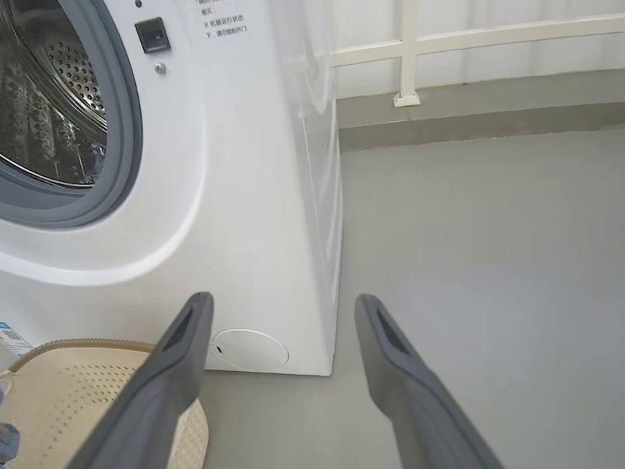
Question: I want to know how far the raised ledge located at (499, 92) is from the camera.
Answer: 41.5 inches or so.

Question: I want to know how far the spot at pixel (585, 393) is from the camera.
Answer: 18.8 inches or so.

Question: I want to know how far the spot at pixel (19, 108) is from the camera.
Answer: 18.7 inches or so.

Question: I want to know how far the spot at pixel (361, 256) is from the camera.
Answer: 28.4 inches or so.

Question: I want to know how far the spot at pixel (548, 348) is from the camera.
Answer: 20.9 inches or so.

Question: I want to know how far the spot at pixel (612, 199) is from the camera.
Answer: 29.9 inches or so.

